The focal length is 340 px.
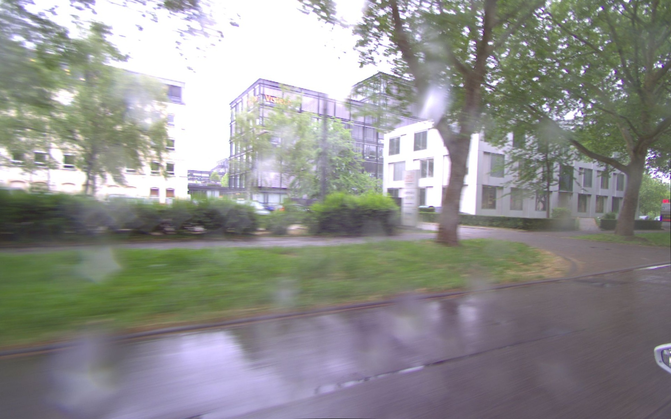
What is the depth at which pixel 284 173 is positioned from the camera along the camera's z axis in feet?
111

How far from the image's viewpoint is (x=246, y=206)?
1368 centimetres

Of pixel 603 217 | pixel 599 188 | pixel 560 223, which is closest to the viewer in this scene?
pixel 560 223

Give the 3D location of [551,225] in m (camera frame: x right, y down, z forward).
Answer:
(15.58, 0.97, 25.09)

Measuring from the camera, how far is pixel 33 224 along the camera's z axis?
1030 centimetres

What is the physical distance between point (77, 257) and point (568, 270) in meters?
12.2

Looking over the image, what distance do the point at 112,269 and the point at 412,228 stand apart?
14665 mm

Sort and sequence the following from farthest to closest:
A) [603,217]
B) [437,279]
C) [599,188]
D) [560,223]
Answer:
[599,188], [603,217], [560,223], [437,279]

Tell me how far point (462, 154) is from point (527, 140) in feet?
73.1

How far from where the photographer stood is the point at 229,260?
778 centimetres

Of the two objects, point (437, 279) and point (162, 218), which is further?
point (162, 218)

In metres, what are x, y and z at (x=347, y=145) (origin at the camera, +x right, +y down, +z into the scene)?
(1.21, -8.61, 46.11)

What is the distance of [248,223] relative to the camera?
13.8m

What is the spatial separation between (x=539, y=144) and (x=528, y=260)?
22250 mm

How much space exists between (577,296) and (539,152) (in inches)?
1009

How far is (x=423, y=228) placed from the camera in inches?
746

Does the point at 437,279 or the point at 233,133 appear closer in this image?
the point at 437,279

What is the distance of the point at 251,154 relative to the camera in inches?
1314

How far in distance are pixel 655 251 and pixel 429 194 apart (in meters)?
27.7

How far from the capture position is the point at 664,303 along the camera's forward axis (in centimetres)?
604

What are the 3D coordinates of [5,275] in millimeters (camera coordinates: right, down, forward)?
(-5787, 1061, 5992)

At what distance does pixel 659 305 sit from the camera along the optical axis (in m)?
5.97

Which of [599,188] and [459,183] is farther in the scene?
[599,188]
